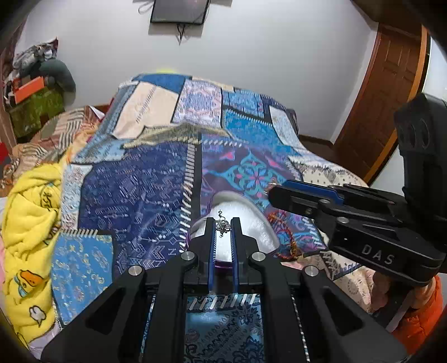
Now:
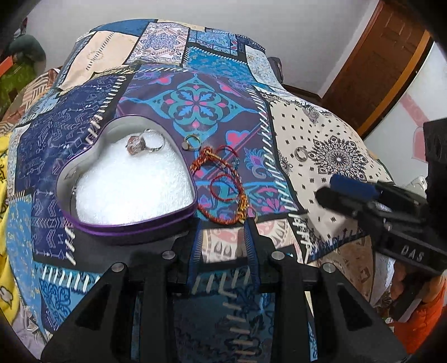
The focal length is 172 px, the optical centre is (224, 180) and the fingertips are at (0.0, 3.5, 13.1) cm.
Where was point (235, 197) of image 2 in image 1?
[288, 243]
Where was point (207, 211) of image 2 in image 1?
[276, 252]
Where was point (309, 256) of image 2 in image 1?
[334, 276]
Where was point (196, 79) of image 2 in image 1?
[252, 156]
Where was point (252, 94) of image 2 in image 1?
[289, 167]
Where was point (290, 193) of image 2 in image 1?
[320, 238]
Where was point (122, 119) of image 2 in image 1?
[219, 193]
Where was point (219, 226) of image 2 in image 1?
[283, 260]
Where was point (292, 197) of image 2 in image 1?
[321, 241]
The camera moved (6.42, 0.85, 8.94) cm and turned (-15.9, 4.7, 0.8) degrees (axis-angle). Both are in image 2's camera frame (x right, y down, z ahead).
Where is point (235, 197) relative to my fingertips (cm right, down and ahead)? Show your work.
In image 1: (288, 243)
Lens distortion: too large to triangulate
Depth ≈ 15.5 cm
Right of the camera = (x − centre x) × depth / focal length = (235 − 224) × 15.5 / 172 = 1.0 cm
Down from the camera = (y − centre y) × depth / focal length = (197 − 180) × 15.5 / 172 = 1.5 cm
From the fingertips = (right, down, depth) − fingertips = (1.0, 1.5, 15.5) − (0.0, 3.5, 13.1) = (1.0, -2.0, 2.4) cm
Would closing now pinch that exact spot? no
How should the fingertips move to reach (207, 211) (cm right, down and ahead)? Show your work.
In image 1: (276, 252)
Lens distortion: too large to triangulate
Depth ≈ 13.7 cm
Right of the camera = (x − centre x) × depth / focal length = (207 − 224) × 13.7 / 172 = -1.4 cm
Down from the camera = (y − centre y) × depth / focal length = (211 − 180) × 13.7 / 172 = 2.5 cm
From the fingertips = (right, down, depth) − fingertips = (-1.4, 2.5, 13.7) − (0.0, 3.5, 13.1) = (-1.4, -1.0, 0.6) cm
Would closing now pinch that exact spot? maybe
